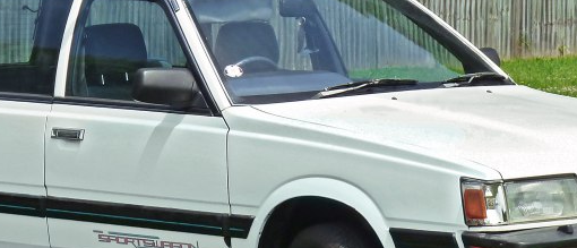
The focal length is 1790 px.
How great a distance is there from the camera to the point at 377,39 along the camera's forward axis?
7564 mm

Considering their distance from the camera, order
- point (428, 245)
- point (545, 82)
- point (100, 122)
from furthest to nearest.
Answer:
point (545, 82)
point (100, 122)
point (428, 245)

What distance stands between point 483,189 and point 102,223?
1895mm

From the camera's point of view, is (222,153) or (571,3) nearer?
(222,153)

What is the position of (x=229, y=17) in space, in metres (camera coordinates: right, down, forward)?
(-0.24, -0.43, 7.30)

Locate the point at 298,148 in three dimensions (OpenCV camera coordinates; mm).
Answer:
(35, 92, 6582)

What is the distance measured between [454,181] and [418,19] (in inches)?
77.3

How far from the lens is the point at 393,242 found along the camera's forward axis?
627cm

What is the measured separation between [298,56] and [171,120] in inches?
24.6

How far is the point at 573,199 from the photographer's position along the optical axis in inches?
242

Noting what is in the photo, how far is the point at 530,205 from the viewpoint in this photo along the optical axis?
609 centimetres

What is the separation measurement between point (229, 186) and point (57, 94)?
107cm

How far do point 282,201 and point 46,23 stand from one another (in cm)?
160

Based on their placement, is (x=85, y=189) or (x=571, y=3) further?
(x=571, y=3)

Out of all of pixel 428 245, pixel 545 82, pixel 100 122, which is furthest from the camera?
pixel 545 82

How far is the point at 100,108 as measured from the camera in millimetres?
7323

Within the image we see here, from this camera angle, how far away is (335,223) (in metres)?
6.61

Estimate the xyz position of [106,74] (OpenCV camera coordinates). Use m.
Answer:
(-0.75, -0.21, 7.42)

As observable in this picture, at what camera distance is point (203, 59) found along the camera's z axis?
277 inches

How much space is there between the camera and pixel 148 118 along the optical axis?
7.12m

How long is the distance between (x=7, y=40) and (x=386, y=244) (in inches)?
92.5

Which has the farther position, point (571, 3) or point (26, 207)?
point (571, 3)

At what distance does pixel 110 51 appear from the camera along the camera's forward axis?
7.44m
